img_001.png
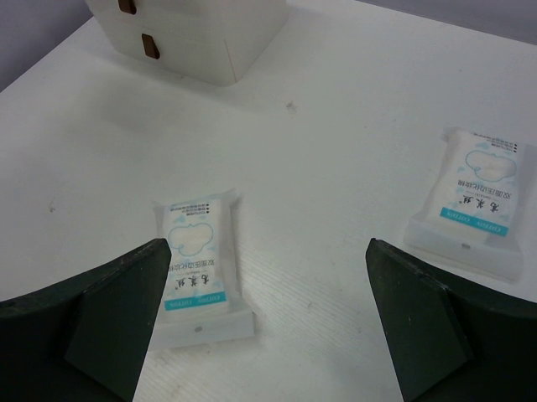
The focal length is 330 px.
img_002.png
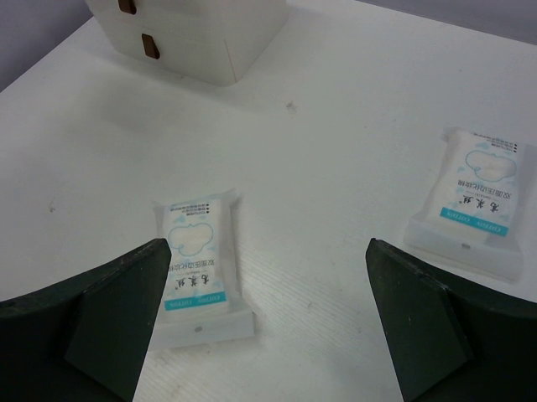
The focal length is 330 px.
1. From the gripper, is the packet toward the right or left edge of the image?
Right
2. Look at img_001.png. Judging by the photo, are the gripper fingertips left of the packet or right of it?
Left
